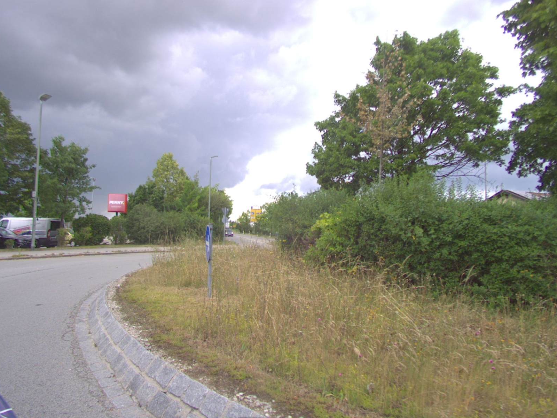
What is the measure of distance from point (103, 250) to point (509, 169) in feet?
67.7

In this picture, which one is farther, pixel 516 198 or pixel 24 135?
pixel 24 135

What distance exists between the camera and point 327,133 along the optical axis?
16.1 metres

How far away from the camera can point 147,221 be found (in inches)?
1003

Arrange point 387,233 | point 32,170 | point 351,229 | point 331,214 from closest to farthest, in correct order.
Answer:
point 387,233 < point 351,229 < point 331,214 < point 32,170

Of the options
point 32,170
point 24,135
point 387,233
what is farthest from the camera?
point 32,170

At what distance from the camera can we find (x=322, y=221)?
24.1 feet

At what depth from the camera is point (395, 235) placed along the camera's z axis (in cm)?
549

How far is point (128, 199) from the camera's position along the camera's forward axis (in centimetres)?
3188

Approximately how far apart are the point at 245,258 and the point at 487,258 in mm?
4728

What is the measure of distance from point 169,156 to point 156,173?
95.1 inches

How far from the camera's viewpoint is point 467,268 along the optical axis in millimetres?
5199

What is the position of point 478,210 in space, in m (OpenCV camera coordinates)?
(2.71, 0.01, 4.96)

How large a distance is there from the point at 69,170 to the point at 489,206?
23.8 metres

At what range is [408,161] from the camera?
11.8 metres

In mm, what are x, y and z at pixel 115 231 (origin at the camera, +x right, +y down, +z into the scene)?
(-12887, 1712, 26591)

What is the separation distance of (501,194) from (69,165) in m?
23.6

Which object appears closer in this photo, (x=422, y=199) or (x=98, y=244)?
(x=422, y=199)

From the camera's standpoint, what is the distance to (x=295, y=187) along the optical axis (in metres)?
8.29

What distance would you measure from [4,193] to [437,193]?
21315 millimetres

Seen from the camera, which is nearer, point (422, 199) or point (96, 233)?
point (422, 199)

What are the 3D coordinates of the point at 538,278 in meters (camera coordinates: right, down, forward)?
(3.30, 0.86, 4.71)

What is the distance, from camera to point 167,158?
36278mm
